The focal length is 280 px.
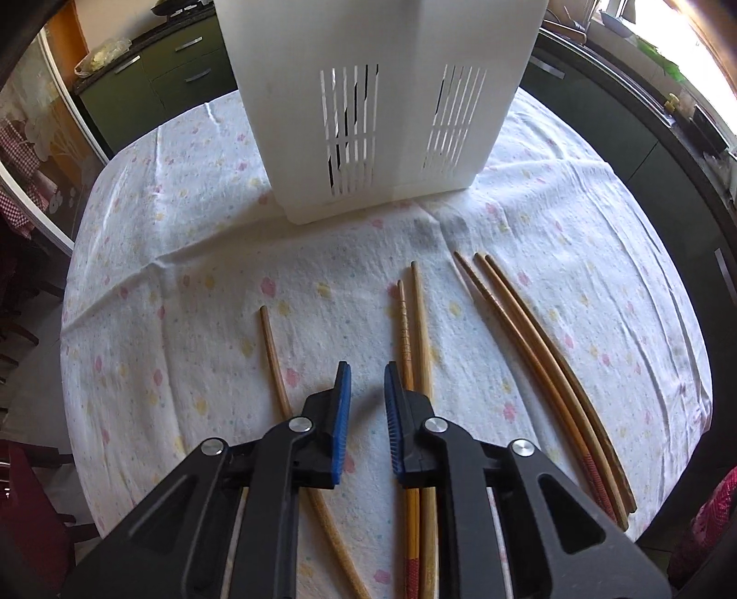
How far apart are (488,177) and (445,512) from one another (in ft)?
0.70

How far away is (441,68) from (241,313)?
15.6cm

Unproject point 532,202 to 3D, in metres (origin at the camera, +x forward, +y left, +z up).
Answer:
(0.178, -0.126, 0.075)

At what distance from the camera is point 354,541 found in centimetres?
10.1

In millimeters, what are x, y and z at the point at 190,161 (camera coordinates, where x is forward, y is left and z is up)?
(198, 160, 128)

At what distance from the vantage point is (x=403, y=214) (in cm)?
16.4

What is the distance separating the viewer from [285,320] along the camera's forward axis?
144 mm

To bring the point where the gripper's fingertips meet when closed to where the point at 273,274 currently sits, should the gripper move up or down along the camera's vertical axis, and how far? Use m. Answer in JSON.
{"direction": "up", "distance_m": 0.050}

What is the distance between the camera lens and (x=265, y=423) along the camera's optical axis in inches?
4.85

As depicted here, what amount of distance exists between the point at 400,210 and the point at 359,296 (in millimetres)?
60

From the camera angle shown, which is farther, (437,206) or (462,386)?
(437,206)

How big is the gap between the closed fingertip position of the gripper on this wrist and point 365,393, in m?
0.009

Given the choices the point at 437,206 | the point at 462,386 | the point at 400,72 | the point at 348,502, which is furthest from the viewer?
the point at 437,206

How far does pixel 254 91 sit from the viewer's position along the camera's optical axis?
8.0 cm

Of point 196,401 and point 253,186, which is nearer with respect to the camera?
point 196,401

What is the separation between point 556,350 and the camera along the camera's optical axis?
136 mm

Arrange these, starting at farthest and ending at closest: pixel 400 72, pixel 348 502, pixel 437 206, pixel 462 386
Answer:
pixel 437 206 > pixel 462 386 > pixel 348 502 > pixel 400 72

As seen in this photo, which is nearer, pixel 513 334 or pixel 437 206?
pixel 513 334

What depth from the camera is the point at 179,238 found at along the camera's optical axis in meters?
0.16

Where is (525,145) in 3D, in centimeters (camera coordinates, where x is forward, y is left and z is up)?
(21.2, -15.3, 15.0)

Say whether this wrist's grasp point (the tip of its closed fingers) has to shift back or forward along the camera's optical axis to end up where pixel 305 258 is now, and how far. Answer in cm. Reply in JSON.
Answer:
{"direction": "forward", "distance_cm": 2.6}

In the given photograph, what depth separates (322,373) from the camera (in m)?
0.13

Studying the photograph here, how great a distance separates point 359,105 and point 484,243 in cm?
11.0

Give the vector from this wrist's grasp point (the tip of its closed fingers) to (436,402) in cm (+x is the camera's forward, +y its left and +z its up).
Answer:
(-0.1, -3.5, -1.4)

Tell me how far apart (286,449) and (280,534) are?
0.090ft

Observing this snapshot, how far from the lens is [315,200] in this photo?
15.0 cm

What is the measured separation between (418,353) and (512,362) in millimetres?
54
